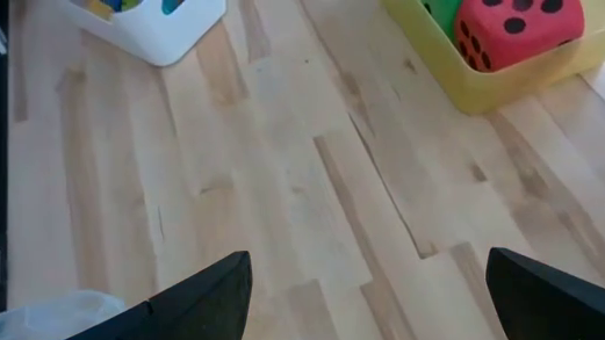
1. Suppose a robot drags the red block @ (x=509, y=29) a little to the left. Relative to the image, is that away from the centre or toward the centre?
Toward the centre
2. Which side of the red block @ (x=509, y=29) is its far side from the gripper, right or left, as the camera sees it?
Right
